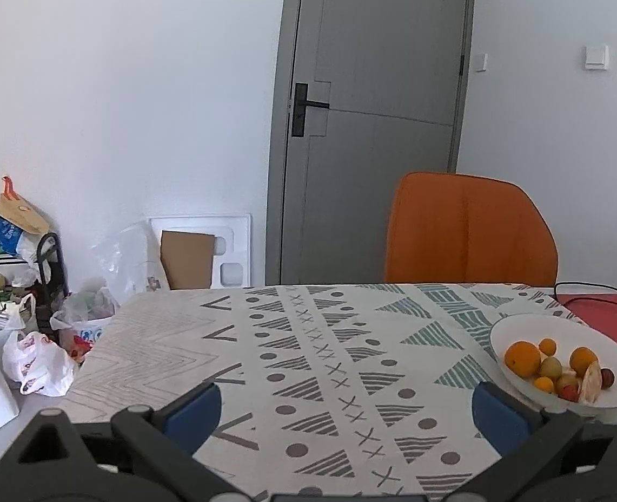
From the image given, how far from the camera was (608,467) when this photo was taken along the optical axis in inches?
2.05

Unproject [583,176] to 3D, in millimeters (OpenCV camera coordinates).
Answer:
(857, -260, 1042)

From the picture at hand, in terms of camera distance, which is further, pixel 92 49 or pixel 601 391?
pixel 92 49

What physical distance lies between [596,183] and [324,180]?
112.5 centimetres

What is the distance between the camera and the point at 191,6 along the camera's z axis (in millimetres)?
1441

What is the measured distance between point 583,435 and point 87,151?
6.166ft

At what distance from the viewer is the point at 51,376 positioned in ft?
3.956

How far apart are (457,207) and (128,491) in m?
0.954

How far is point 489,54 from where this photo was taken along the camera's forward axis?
151.7cm

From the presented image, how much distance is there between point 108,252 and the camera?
60.71 inches

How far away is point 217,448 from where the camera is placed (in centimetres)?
29.7

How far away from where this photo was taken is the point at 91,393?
344mm

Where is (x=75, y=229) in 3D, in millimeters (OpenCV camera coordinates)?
(-1082, -123, 1641)

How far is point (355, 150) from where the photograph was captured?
175.6 cm

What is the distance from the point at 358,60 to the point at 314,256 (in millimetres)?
921

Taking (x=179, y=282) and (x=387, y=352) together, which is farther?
(x=179, y=282)

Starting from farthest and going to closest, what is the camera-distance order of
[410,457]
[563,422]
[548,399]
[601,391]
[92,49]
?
[92,49], [601,391], [548,399], [410,457], [563,422]

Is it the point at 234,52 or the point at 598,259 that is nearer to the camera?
the point at 598,259

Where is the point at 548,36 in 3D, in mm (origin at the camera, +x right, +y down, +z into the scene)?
(843, -821, 1132)

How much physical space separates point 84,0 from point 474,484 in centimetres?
201.4

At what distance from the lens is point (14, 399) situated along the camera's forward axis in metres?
1.154

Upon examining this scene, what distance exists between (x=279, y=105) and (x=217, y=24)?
0.468 meters

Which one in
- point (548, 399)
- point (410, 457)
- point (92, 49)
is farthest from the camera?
point (92, 49)
